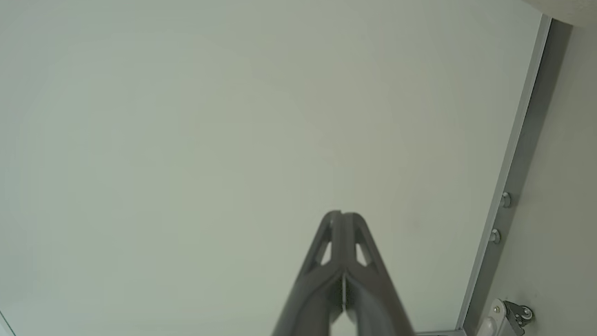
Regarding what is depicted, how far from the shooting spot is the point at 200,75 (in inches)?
23.47

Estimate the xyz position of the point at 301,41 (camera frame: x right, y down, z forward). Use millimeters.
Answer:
(7, -209, 577)

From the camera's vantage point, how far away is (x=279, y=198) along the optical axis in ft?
2.263

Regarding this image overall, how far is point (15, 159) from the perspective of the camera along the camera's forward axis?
2.117 feet

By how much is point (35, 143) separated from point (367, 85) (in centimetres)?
59.4

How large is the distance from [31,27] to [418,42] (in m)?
0.615

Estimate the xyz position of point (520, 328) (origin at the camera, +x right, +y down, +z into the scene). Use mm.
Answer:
(452, 326, 622)

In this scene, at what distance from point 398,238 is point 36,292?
81.4 centimetres

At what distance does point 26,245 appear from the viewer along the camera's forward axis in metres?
0.719

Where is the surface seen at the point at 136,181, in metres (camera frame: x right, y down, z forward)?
(-0.303, 0.027, 0.667)

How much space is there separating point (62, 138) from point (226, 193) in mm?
296

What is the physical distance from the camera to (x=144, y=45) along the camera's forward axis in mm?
576

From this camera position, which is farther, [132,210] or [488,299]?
[488,299]

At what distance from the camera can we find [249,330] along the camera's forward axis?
83.1cm

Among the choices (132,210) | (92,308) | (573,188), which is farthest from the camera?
(92,308)

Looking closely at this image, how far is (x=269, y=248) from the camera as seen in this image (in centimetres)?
73.5

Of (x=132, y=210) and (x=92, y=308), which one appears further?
(x=92, y=308)

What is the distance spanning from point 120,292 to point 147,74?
492 mm

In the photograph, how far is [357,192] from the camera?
0.686m

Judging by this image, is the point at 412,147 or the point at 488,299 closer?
the point at 412,147

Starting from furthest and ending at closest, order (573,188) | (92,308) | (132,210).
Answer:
(92,308), (132,210), (573,188)

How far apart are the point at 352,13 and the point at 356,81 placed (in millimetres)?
108

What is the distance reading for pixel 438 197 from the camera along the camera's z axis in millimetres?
689
